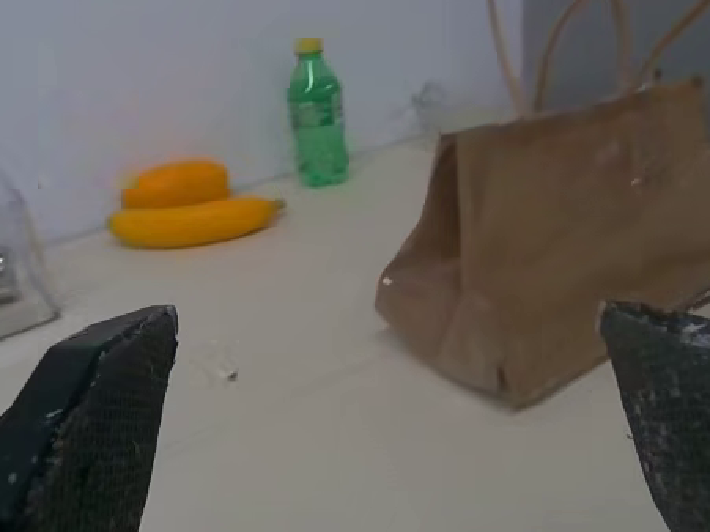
Q1. Depth estimate for the bag at column 576, row 235, please. I need it in cm. Digits only.
A1. 33

Q2. Give the depth of the spot at pixel column 554, row 134 relative to the camera. I need it in cm. Digits only.
A2. 32

Q3. What's the z-distance of the spot at pixel column 658, row 243 from the camera? I need it in cm. Digits only.
A3. 36

Q4. How far do you reckon the bag at column 576, row 235 is from the spot at pixel column 359, row 378? I need it in cm. Digits only.
A4. 14

Q5. Which is farther out, the spot at pixel column 414, row 266 or the spot at pixel column 129, row 422?
A5. spot at pixel column 414, row 266

Q6. Please estimate how far the spot at pixel column 658, row 243 lies from the spot at pixel column 589, row 137. I need it in cm. Digits only.
A6. 8

Q7. Compute the depth of the spot at pixel column 589, row 137 in camera coordinates. I need it in cm. Digits only.
A7. 34

